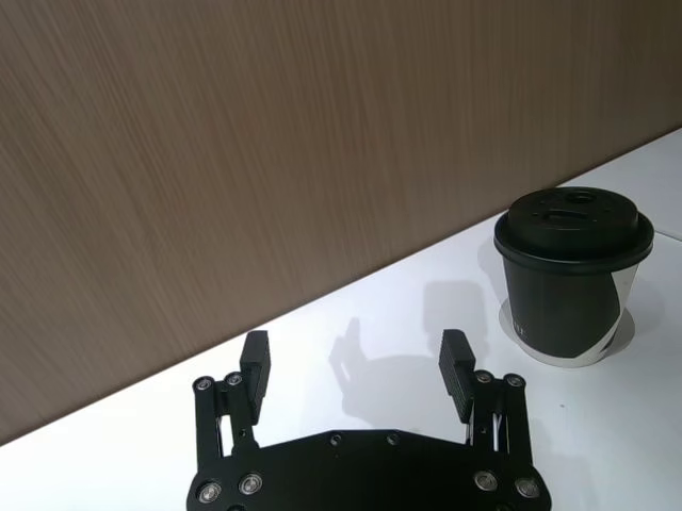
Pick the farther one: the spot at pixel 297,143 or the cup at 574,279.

the spot at pixel 297,143

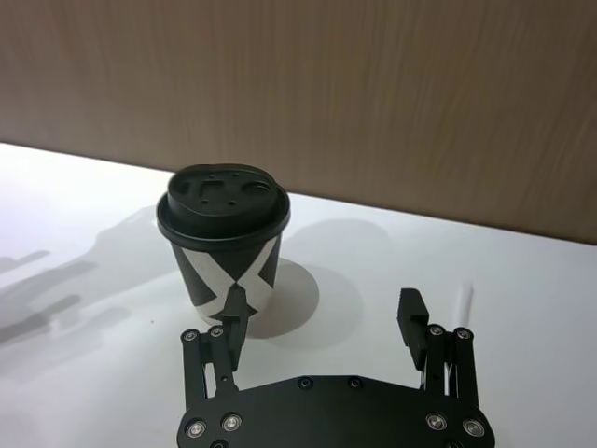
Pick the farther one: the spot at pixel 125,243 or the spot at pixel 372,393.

the spot at pixel 125,243

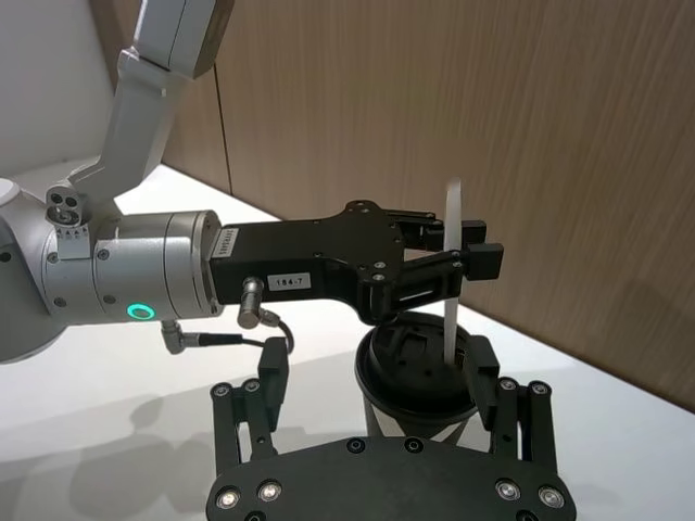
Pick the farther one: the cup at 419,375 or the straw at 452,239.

the cup

